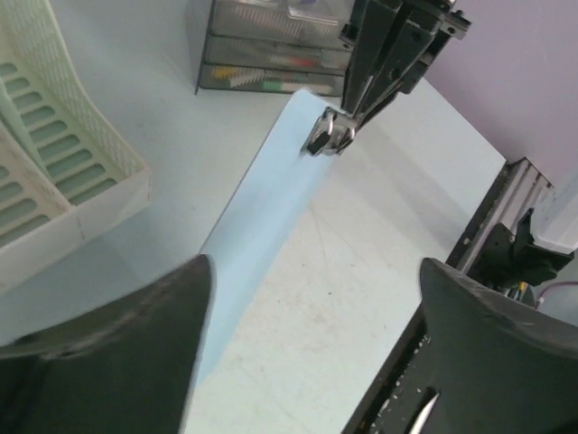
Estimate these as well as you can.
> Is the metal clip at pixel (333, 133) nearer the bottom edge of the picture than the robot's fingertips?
no
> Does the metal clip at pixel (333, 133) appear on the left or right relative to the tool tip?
right
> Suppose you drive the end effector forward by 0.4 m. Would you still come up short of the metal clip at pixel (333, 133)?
no
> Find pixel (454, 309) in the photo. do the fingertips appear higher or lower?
higher
